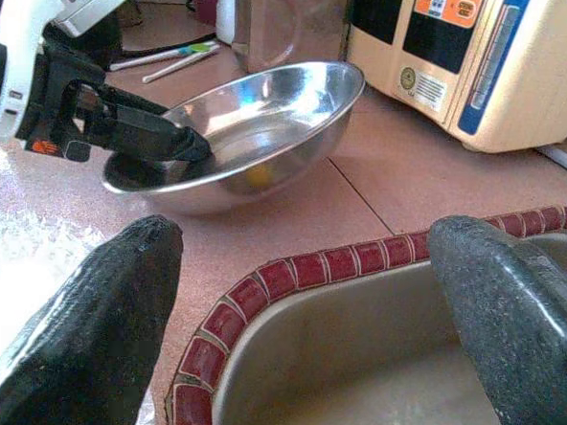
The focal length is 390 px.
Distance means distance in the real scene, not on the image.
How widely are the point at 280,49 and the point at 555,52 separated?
0.828ft

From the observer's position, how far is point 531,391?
6.2 centimetres

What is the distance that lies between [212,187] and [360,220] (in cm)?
10.8

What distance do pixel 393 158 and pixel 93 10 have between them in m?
0.24

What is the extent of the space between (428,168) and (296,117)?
117 mm

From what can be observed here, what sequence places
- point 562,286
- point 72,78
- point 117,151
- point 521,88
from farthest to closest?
point 521,88 > point 117,151 > point 72,78 > point 562,286

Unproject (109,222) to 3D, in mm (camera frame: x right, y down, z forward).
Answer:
(-107, 6, 236)

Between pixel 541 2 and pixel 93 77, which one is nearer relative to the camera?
pixel 93 77

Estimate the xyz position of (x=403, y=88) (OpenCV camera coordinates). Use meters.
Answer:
(0.114, -0.117, 0.358)

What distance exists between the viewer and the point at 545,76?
0.880ft

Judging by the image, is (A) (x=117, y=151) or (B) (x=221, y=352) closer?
(B) (x=221, y=352)

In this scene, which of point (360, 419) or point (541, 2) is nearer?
point (541, 2)

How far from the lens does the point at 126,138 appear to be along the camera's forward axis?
0.742 ft

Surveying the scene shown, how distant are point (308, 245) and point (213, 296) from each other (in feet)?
0.22

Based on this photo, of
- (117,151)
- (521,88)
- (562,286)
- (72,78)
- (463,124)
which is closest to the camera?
(562,286)

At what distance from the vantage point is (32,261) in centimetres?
15.5

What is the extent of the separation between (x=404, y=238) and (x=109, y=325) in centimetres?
20.9

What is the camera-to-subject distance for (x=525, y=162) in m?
0.33

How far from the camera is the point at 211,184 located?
7.42 inches

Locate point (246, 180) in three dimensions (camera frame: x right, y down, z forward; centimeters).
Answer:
(-1.9, -1.6, 19.3)

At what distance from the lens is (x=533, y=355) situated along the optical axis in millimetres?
61

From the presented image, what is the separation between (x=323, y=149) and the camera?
211 mm

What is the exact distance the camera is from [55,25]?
20.1 centimetres
